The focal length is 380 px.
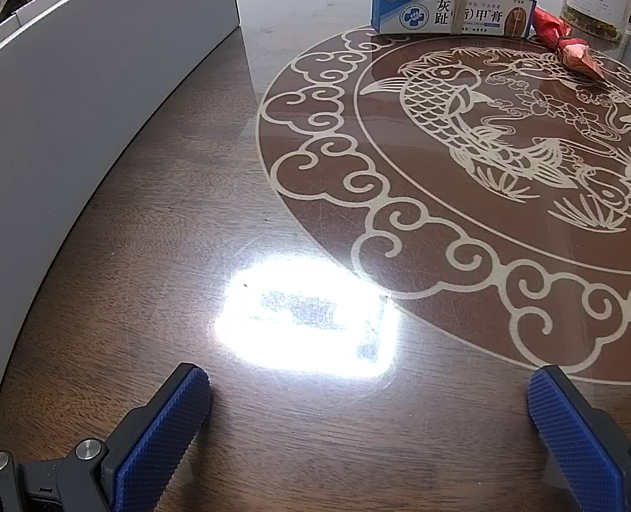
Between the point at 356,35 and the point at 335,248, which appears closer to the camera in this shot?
the point at 335,248

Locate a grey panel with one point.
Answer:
(38,109)

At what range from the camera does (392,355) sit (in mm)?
118

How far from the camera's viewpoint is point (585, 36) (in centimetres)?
27.6

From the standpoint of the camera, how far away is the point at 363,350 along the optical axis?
0.120 m

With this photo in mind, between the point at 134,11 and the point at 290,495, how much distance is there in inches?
9.92

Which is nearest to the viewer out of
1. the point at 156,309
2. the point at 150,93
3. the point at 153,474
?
the point at 153,474

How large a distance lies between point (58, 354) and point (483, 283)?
0.573ft

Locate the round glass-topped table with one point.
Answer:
[316, 449]

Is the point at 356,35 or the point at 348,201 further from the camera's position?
the point at 356,35

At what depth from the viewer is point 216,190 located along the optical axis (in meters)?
0.172

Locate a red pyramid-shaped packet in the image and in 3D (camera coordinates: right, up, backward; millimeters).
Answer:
(573, 49), at (186, 158, -204)

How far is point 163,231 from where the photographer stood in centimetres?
16.2

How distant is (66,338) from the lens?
0.443 feet

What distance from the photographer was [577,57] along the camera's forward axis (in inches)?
7.83

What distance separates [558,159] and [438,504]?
0.171 meters

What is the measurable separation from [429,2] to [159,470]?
313 mm

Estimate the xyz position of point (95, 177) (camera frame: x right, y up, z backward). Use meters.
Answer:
(-0.124, 0.043, -0.184)

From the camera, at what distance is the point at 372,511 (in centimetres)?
9.0

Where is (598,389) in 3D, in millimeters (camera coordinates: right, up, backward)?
(95, -47, -98)
